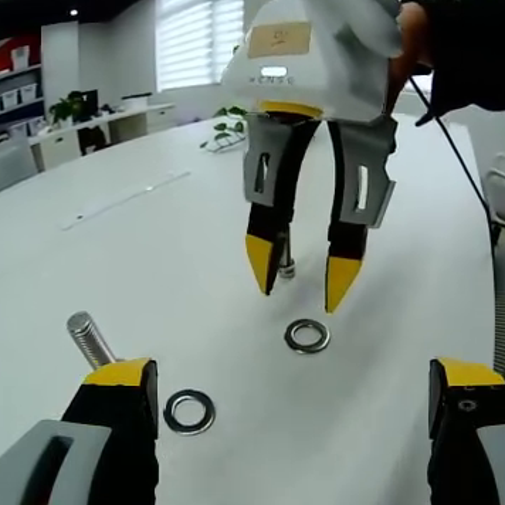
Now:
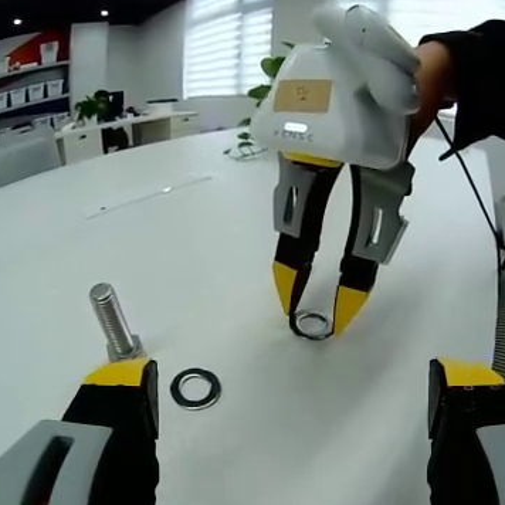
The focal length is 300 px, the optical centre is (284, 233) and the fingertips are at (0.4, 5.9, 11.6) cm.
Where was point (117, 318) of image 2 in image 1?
[99, 346]
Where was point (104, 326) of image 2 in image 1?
[86, 356]
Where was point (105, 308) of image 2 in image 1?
[85, 339]
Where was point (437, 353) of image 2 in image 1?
[433, 344]
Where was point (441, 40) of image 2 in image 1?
[420, 2]
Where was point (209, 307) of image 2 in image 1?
[194, 315]
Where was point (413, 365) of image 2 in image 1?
[408, 356]
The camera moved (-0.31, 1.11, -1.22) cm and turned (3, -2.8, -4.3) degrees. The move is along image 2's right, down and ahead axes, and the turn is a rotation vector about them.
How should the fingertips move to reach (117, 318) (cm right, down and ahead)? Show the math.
Same point in image 1: (99, 346)
Lens distortion: too large to triangulate
Depth by eye ≈ 17.7 cm
Right of the camera ≈ -11.5 cm
Down from the camera ≈ 5.8 cm
Offset = (right, down, depth) - fingertips = (-11.5, 5.8, 17.7) - (0.4, 5.9, 11.6) = (-11.9, -0.1, 6.1) cm
If I closed now, would that point be between the fingertips? no
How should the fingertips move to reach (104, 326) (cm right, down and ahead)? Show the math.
Same point in image 1: (86, 356)
Lens distortion: too large to triangulate
Depth by eye ≈ 17.4 cm
Right of the camera ≈ -12.5 cm
Down from the camera ≈ 6.5 cm
Offset = (right, down, depth) - fingertips = (-12.5, 6.5, 17.4) - (0.4, 5.9, 11.6) = (-12.9, 0.6, 5.8) cm
If I closed now, would that point be between the fingertips? no
